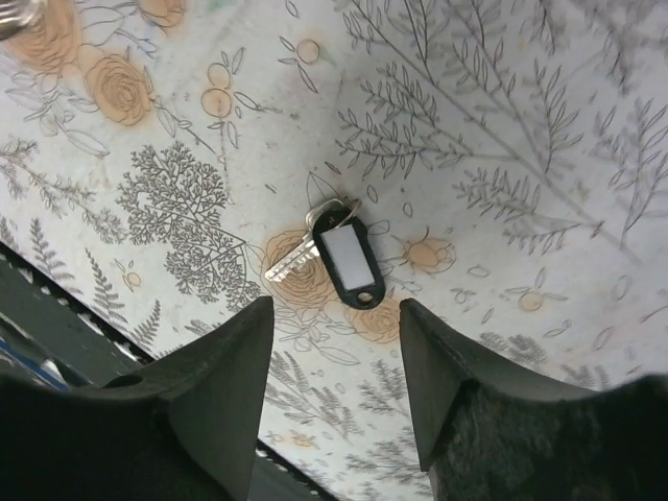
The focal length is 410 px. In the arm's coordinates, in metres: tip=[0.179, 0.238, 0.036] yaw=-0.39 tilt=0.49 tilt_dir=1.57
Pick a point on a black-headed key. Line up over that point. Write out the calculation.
Black-headed key: pixel (350, 261)
Going straight down, the gripper lands at: (350, 270)
Gap right in the image ≈ 0.000 m
Gap up in the image ≈ 0.004 m
Image right, in the arm's axes = (cos(yaw), sin(yaw)) = (cos(-0.39), sin(-0.39)) = (0.925, -0.380)
Image up, in the arm's axes = (-sin(yaw), cos(yaw)) = (0.380, 0.925)
Move = gap right · image right + gap up · image up = 0.000 · (0.925, -0.380) + 0.004 · (0.380, 0.925) = (0.002, 0.004) m
Target = tip + move = (0.179, 0.238) + (0.002, 0.004) = (0.181, 0.242) m
Distance to move = √(0.002² + 0.004²) = 0.004 m
Lined up to begin with (within 0.02 m)? 0.004 < 0.02, so yes
